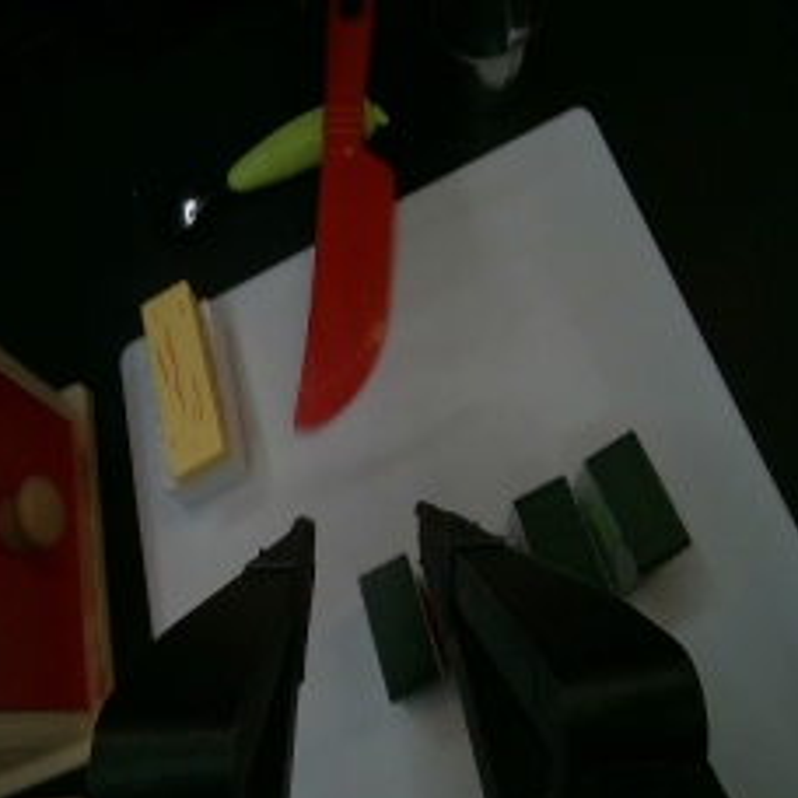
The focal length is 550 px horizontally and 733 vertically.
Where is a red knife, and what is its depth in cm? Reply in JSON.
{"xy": [348, 250], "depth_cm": 30.9}
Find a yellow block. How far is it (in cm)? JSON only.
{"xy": [183, 383], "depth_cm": 27.8}
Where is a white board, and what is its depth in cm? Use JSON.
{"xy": [575, 320], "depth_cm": 27.4}
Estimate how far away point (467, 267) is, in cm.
29.3
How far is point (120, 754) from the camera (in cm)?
6.9
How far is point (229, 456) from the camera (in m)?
0.27
